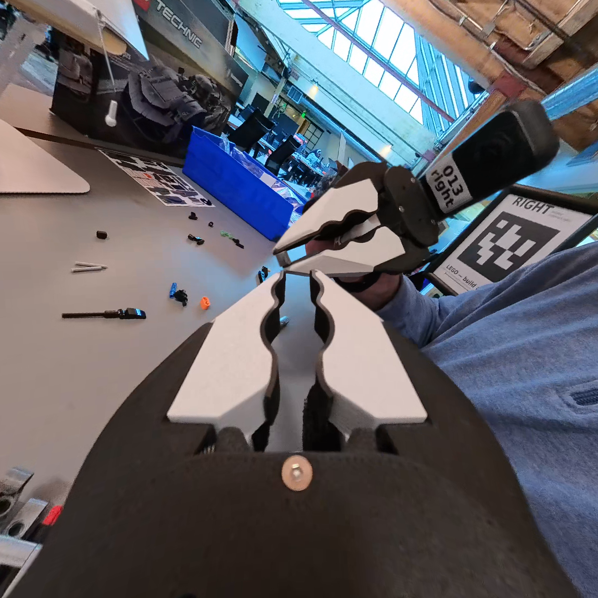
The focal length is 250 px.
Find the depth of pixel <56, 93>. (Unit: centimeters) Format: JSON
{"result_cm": 41.5}
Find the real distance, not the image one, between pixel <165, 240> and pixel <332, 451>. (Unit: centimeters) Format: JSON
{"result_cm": 33.6}
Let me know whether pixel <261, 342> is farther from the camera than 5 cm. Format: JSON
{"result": true}
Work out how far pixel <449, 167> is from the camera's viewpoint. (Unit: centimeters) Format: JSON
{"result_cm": 19.4}
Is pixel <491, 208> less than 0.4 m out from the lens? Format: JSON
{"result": false}
